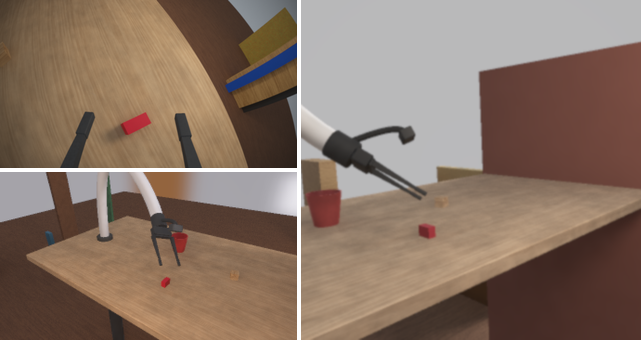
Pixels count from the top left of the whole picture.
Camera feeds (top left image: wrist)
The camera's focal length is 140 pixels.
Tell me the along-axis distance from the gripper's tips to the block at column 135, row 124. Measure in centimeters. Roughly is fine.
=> 3
